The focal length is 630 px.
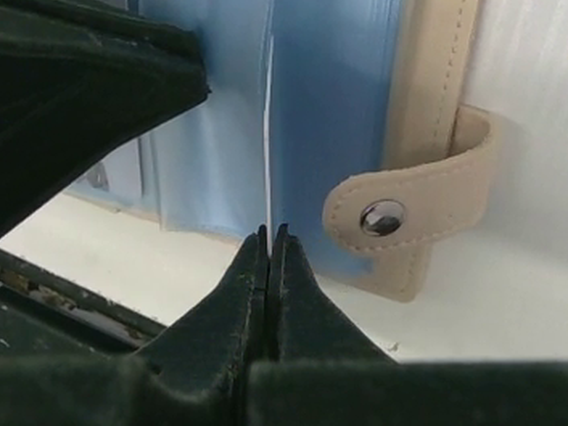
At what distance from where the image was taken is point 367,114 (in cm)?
15.5

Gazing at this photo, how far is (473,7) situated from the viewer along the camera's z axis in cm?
13.5

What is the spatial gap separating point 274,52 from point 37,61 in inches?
2.23

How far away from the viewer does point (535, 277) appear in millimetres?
164

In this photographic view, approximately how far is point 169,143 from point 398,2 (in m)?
0.08

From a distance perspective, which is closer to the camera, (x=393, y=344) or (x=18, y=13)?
(x=18, y=13)

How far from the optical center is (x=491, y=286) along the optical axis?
0.17 m

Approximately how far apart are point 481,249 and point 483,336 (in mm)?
29

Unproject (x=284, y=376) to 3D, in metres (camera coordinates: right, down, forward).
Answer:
(0.000, 0.009, 0.035)

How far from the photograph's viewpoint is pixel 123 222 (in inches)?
8.72

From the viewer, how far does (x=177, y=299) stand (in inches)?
9.06

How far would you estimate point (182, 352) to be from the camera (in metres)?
0.08

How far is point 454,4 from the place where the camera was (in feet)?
0.45

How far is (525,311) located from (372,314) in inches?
1.78

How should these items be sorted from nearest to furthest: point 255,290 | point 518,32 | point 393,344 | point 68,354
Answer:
point 255,290
point 518,32
point 393,344
point 68,354

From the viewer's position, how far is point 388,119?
15.5 centimetres

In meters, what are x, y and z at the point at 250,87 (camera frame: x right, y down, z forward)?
(-0.009, -0.033, 0.165)

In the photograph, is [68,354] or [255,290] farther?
[68,354]

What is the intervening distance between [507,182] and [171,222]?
10.5 cm

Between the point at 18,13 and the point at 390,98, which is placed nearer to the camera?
the point at 18,13

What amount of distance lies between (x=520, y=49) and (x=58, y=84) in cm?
10.2

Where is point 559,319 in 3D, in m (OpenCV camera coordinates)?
(0.073, 0.028, 0.167)

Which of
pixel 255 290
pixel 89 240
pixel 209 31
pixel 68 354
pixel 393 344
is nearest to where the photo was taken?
pixel 255 290
